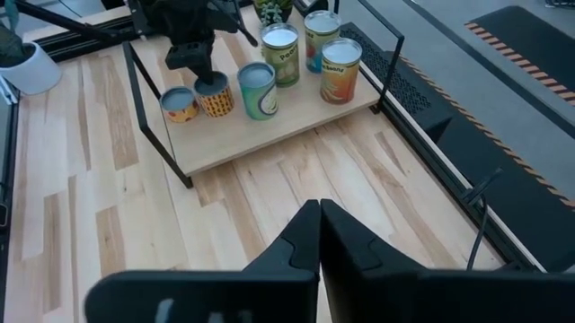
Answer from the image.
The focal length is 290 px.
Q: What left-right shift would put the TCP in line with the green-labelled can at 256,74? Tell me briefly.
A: Around 7 cm to the left.
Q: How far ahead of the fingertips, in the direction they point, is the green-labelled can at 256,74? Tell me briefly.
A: Roughly 44 cm ahead of the tips.
